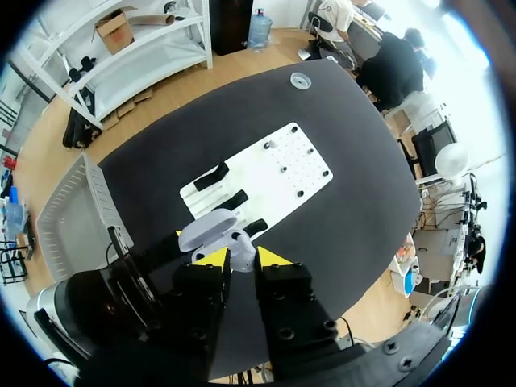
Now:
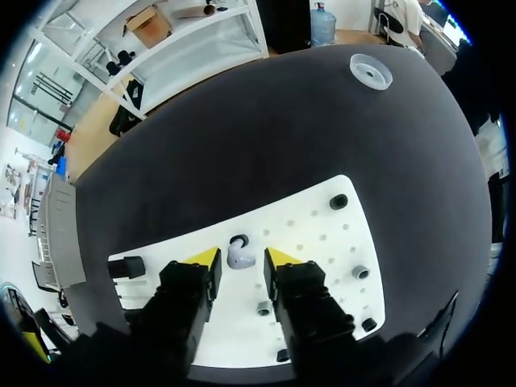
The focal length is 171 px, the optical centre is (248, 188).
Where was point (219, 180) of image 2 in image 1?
[247, 129]
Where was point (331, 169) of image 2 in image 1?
[288, 122]
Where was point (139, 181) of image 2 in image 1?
[198, 137]
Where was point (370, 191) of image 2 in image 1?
[304, 128]
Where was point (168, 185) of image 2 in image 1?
[221, 135]
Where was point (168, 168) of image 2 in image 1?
[217, 128]
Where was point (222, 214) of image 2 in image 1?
[253, 141]
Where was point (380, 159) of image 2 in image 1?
[305, 117]
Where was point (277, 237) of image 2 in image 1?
[277, 143]
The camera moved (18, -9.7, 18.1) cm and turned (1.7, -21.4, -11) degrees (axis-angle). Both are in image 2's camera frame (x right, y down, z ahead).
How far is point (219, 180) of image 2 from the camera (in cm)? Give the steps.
Match in image 1: (247, 129)
Lens distortion: small
With the camera's turn undone = (247, 129) rotated by (-1.7, 21.4, 11) degrees = (325, 137)
Shift in x = 325 - 219 = 106 px
Pixels from centre = 325 - 248 = 77 px
Depth = (focal length * move right - pixels from centre * move ahead) / shift = (171 * 18 - 77 * 18.1) / 106 = (3078 - 1393.7) / 106 = 1684.3 / 106 = 15.9 cm
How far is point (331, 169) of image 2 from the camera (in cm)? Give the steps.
Match in image 1: (288, 122)
Lens distortion: too large to triangulate
Depth by eye ~ 13.3 cm
